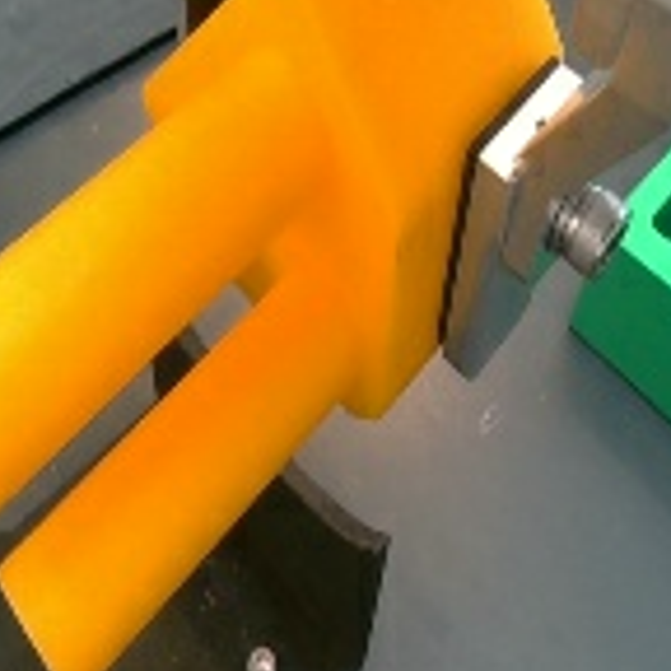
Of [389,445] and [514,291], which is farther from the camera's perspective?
[389,445]

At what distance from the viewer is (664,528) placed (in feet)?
1.006

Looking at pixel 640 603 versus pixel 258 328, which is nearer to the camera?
pixel 258 328

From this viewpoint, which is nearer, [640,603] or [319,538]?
[319,538]

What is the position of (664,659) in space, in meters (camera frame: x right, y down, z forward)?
(0.124, 0.092, 0.279)

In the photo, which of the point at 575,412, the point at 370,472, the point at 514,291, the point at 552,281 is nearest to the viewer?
the point at 514,291

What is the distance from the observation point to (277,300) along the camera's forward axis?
128 mm

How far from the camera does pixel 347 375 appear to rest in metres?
0.133

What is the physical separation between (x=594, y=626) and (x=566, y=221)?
0.203 meters

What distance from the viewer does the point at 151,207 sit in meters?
0.102

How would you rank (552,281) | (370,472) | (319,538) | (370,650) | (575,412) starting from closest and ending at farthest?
(319,538) < (370,650) < (370,472) < (575,412) < (552,281)

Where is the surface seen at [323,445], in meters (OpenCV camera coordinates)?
(-0.005, 0.035, 0.314)

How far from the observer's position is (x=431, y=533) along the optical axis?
0.297m

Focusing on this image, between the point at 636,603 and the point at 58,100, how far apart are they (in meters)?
0.351

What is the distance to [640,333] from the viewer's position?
1.067ft

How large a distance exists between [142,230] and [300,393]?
3.7 cm

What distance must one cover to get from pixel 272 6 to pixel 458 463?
0.227 metres

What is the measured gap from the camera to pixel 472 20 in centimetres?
12.3

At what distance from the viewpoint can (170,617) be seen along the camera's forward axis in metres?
0.265

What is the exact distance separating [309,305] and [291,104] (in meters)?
0.028

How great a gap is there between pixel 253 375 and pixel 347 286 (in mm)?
20

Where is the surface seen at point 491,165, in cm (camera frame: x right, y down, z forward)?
(2.4, -2.0, 11.4)

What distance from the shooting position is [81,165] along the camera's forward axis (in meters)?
0.385
